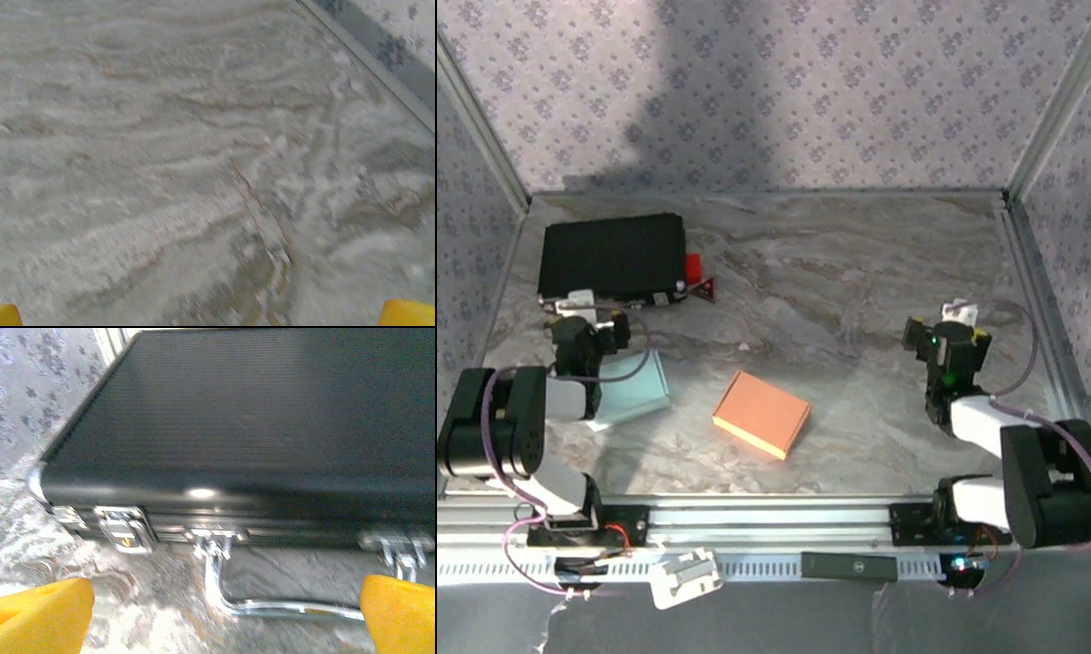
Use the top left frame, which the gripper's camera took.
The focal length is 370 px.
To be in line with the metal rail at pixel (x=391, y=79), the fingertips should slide 16 cm to the right.
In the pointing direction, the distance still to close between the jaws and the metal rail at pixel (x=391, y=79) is 23 cm.
